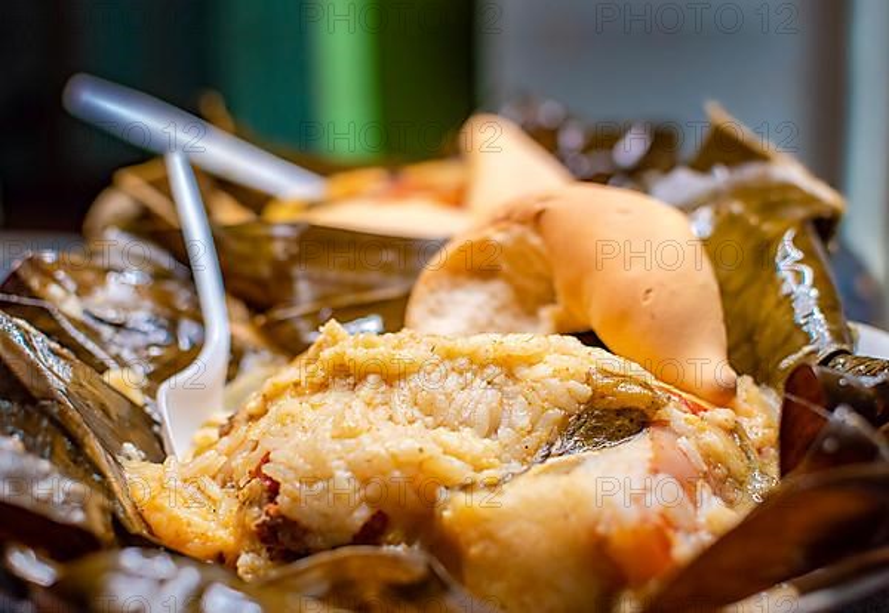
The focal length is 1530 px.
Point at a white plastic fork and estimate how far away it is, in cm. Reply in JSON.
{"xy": [211, 362], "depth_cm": 45.0}
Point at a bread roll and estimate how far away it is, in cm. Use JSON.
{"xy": [590, 282], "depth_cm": 40.9}
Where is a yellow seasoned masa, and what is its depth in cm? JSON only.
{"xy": [399, 443], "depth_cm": 33.8}
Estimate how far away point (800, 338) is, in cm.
41.3
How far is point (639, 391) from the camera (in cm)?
35.0
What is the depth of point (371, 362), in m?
0.359
